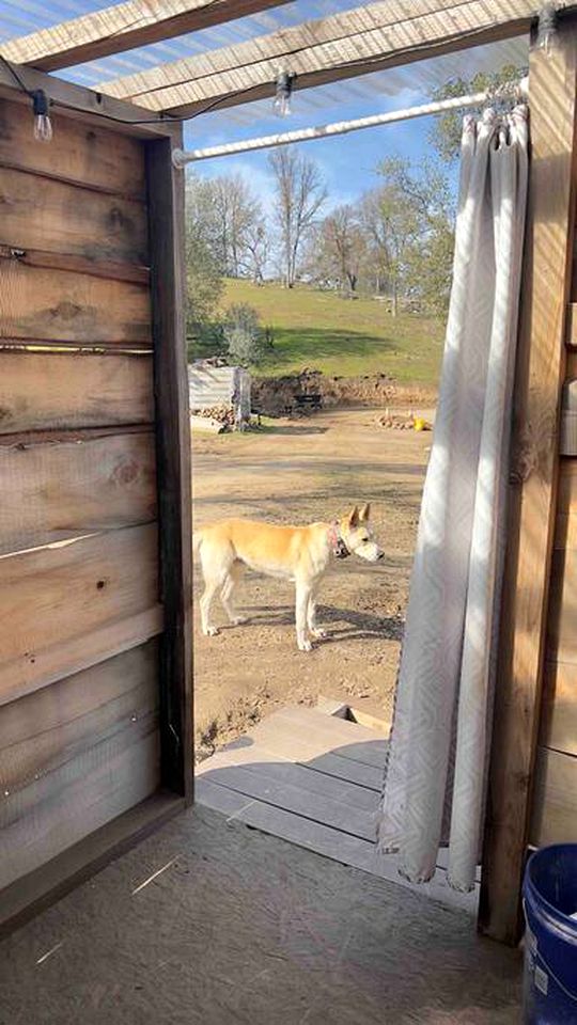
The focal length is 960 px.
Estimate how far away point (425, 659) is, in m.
2.461
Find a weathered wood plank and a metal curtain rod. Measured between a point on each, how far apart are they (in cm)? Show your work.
Weathered wood plank: pixel (173, 463), depth: about 297.3 cm
Metal curtain rod: pixel (348, 126), depth: about 239.9 cm
Difference in the image plane: about 96.2 cm
Depth difference = 297.3 - 239.9 = 57.4 cm
Straight-line distance = sqrt(difference in the image plane^2 + depth difference^2) = sqrt(96.2^2 + 57.4^2) = 112.0 cm
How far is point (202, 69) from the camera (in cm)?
255.7
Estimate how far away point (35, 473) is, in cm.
261.4
